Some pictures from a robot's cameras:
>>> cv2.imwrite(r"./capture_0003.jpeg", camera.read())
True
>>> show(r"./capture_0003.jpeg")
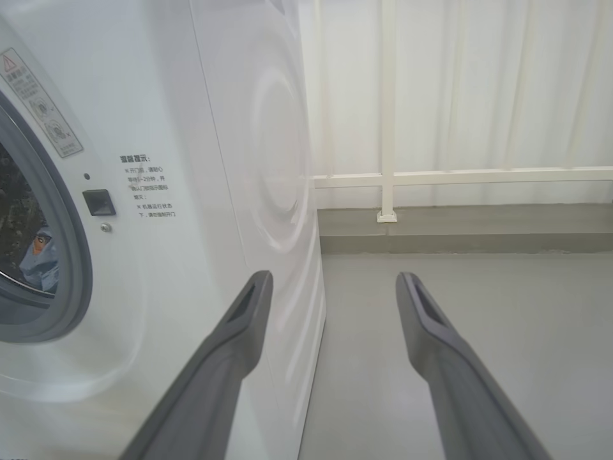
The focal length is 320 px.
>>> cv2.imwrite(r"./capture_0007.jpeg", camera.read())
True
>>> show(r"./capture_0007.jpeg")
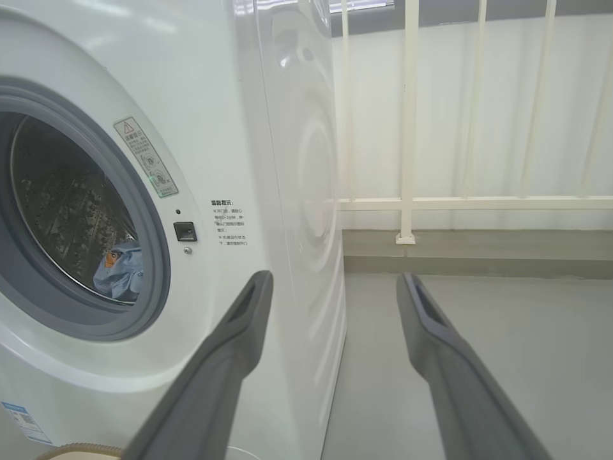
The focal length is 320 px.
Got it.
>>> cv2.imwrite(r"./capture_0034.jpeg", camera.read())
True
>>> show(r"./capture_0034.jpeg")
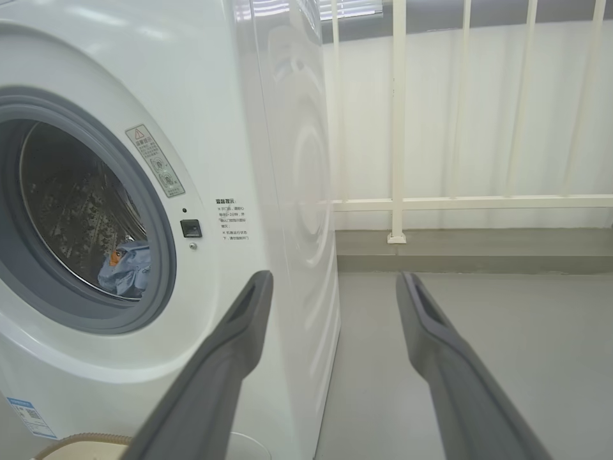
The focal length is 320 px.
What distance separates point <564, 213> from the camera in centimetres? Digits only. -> 120.3
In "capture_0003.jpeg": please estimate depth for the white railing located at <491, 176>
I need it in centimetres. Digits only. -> 106.7
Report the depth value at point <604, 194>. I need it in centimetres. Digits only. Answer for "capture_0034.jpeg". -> 108.8
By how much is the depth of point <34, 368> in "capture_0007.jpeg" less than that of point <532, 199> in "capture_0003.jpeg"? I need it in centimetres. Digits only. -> 67.3
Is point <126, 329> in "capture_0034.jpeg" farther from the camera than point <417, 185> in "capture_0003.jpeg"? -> no
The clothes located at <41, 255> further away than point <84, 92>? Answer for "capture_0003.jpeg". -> yes
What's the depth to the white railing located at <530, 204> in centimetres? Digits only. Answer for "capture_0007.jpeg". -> 108.7
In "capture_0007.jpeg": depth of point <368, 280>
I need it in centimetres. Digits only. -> 112.7
